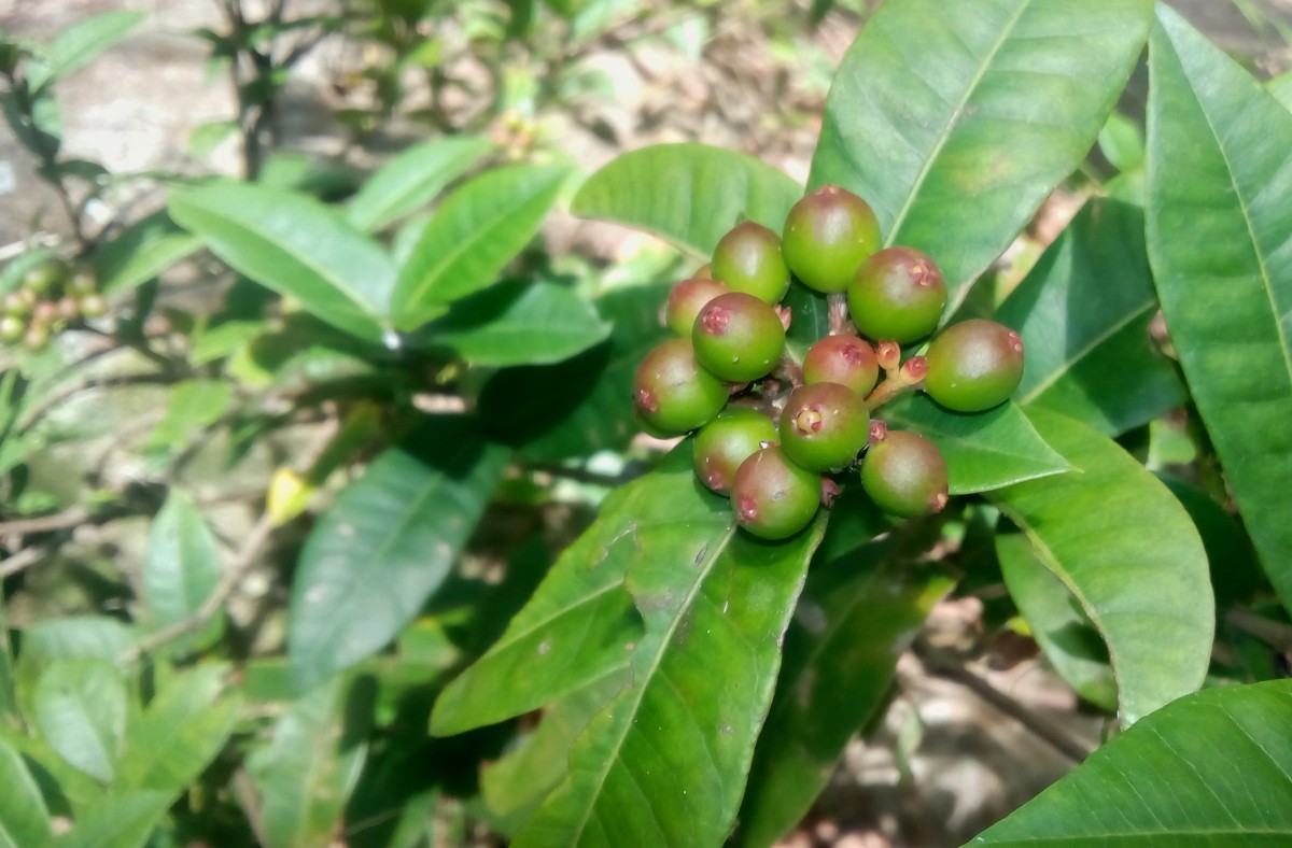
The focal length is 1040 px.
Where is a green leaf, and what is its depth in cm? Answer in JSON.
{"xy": [1122, 562], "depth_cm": 8.8}
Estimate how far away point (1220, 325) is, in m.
0.10
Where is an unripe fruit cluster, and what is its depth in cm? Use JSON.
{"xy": [834, 380], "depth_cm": 8.9}
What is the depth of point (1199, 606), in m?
0.09
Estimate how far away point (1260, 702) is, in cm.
8.4
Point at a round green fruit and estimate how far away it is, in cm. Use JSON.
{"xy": [828, 238], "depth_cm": 9.2}
